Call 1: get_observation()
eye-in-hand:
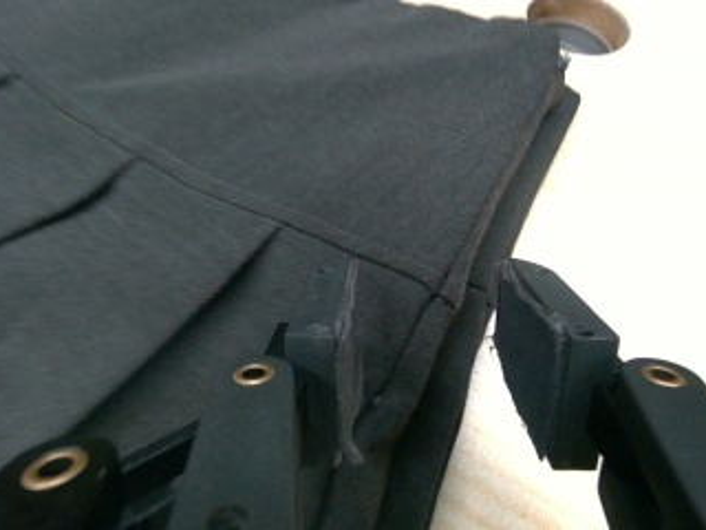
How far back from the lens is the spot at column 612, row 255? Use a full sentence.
The distance from the camera to the spot at column 612, row 255 is 15.8 centimeters.
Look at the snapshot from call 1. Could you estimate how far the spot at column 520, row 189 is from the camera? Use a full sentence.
The camera's distance to the spot at column 520, row 189 comes out to 16.7 centimeters.
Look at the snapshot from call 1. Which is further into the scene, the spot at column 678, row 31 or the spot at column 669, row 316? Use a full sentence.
Of the pair the spot at column 678, row 31 and the spot at column 669, row 316, the one farther out is the spot at column 678, row 31.
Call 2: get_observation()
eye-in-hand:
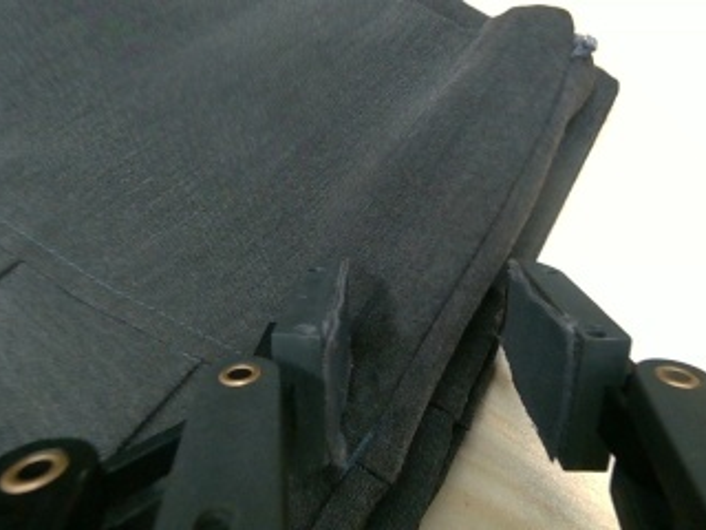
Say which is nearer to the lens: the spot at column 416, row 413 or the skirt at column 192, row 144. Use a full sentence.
For the spot at column 416, row 413 versus the skirt at column 192, row 144, closer to the camera is the spot at column 416, row 413.
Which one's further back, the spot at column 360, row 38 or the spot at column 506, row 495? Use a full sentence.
Checking the spot at column 360, row 38 against the spot at column 506, row 495, the farther from the camera turns out to be the spot at column 360, row 38.
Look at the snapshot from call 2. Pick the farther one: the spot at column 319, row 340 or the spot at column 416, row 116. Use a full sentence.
Given the spot at column 319, row 340 and the spot at column 416, row 116, the farther one from the lens is the spot at column 416, row 116.
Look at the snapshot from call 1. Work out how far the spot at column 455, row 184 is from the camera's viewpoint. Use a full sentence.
In camera coordinates, the spot at column 455, row 184 has a depth of 16.0 centimeters.
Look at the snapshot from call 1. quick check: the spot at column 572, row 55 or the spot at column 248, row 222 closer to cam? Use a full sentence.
Looking at the spot at column 572, row 55 and the spot at column 248, row 222, what sits nearer the lens is the spot at column 248, row 222.
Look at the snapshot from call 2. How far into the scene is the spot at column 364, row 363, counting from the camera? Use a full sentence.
Looking through the camera, the spot at column 364, row 363 is about 9.0 centimeters away.
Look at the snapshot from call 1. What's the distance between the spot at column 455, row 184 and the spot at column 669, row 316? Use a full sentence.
Going straight from the spot at column 455, row 184 to the spot at column 669, row 316 covers 8.1 centimeters.
